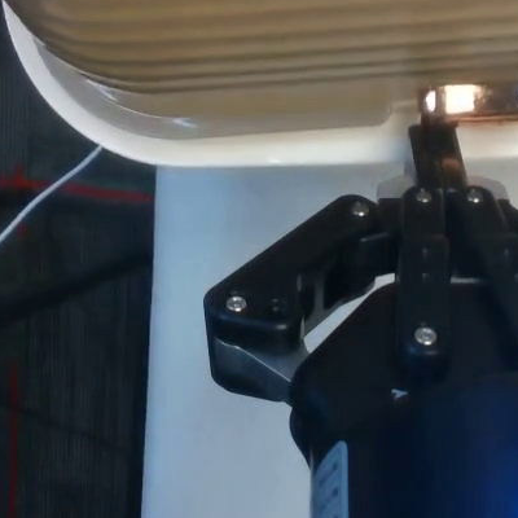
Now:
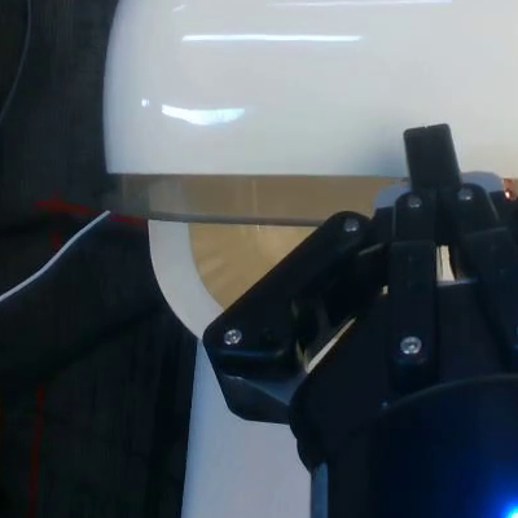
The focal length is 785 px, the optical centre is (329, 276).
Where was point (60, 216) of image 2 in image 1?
[23, 193]
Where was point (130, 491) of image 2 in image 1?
[116, 493]
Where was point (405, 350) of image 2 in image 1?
moved
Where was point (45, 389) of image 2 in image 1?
[18, 385]
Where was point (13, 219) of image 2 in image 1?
out of view
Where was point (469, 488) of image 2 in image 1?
on the gripper
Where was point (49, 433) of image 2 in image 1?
[25, 434]
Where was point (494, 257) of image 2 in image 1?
moved
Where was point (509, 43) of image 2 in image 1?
out of view
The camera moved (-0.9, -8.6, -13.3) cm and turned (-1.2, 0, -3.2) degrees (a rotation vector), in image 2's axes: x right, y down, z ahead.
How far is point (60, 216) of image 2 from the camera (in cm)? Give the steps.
Same point in image 1: (23, 193)
Lens distortion: small
With the camera's turn undone = (23, 193) rotated by (1.2, 0, 3.2) degrees = (28, 159)
Shift in y = 159 - 216 = -57 px
Pixels from centre = 159 - 276 = -117 px
Depth = (focal length × move down - pixels from centre × move ahead) / shift = (785 × (-8.6) - (-117) × (-13.3)) / (-57) = (-6751 - 1556.1) / (-57) = -8307.1 / (-57) = 145.7 cm
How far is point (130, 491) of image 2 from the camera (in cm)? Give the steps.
Same point in image 1: (116, 493)
Lens distortion: small
With the camera's turn undone = (116, 493) rotated by (1.2, 0, 3.2) degrees = (106, 463)
Shift in y = 463 - 491 = -28 px
Pixels from centre = 463 - 276 = 187 px
Depth = (focal length × move down - pixels from centre × move ahead) / shift = (785 × (-8.6) - 187 × (-13.3)) / (-28) = (-6751 - (-2487.1)) / (-28) = -4263.9 / (-28) = 152.3 cm
